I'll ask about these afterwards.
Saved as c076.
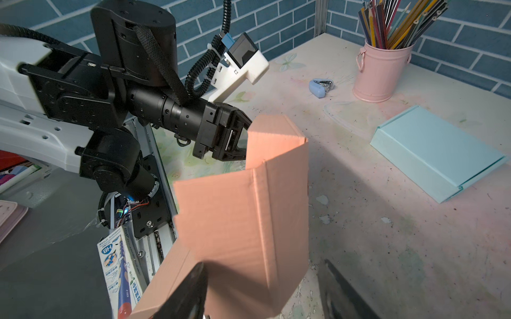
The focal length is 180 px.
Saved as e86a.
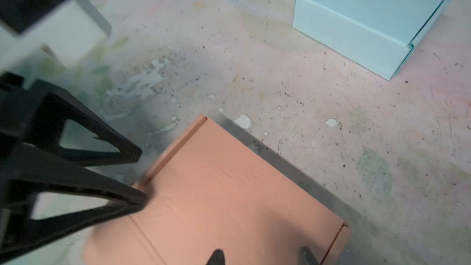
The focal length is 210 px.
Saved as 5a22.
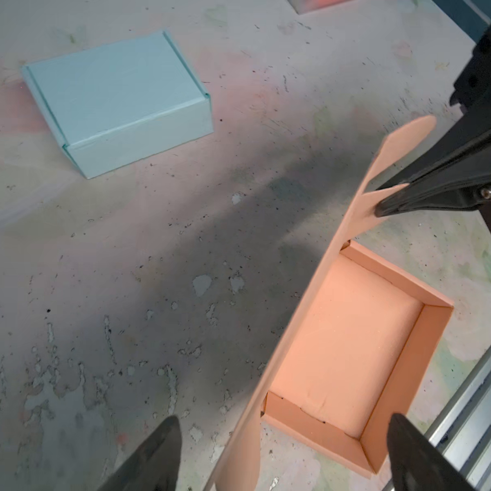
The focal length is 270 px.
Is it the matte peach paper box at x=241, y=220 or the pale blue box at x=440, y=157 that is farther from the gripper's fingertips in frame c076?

The pale blue box.

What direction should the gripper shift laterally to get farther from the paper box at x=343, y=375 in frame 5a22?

Left.

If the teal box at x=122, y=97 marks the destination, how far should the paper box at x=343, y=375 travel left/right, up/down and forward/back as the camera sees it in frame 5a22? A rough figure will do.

Left by 9 inches; up by 10 inches; forward by 1 inch.

